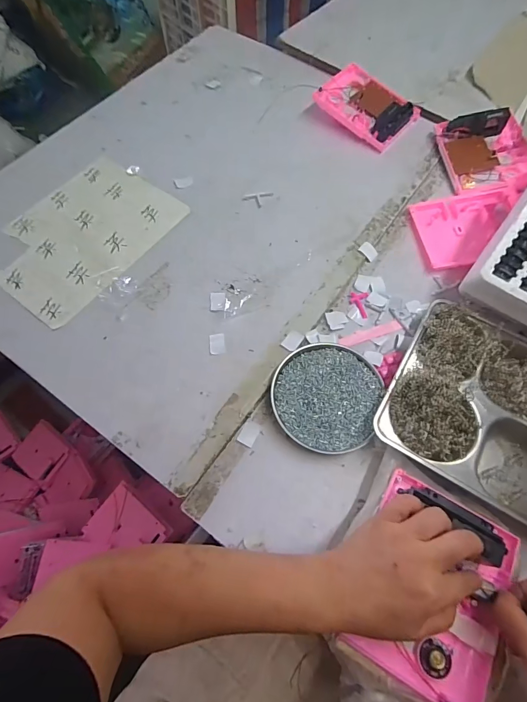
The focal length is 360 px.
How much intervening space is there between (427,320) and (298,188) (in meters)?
0.317

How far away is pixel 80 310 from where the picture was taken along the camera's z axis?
50.8 centimetres

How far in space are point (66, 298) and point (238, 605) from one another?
44.2cm

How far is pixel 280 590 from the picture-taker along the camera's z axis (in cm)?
30.2

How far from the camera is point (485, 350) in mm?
444

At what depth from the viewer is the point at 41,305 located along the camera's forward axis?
506mm

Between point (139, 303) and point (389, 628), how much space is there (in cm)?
45.4

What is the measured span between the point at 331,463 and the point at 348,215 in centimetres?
38.5

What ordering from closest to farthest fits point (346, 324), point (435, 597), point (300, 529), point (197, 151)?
point (435, 597), point (300, 529), point (346, 324), point (197, 151)

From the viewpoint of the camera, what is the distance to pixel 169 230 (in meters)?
0.572

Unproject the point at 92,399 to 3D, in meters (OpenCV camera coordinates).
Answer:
(-0.209, 0.059, 0.444)

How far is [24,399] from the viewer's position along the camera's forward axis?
110.0 centimetres

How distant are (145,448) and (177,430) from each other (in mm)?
41

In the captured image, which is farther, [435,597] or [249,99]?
[249,99]

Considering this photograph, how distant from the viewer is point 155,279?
525mm

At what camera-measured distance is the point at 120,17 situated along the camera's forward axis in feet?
5.028

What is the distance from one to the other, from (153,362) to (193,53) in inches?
27.95

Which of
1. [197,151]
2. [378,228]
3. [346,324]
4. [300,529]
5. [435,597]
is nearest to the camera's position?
[435,597]

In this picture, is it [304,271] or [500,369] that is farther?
[304,271]

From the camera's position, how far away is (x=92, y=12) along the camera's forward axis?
57.98 inches

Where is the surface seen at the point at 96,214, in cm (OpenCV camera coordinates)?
(-26.7, -21.9, 58.0)

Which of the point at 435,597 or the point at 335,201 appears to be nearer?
the point at 435,597

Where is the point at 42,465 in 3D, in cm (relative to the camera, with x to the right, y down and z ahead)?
(-61.1, 31.8, 100.3)
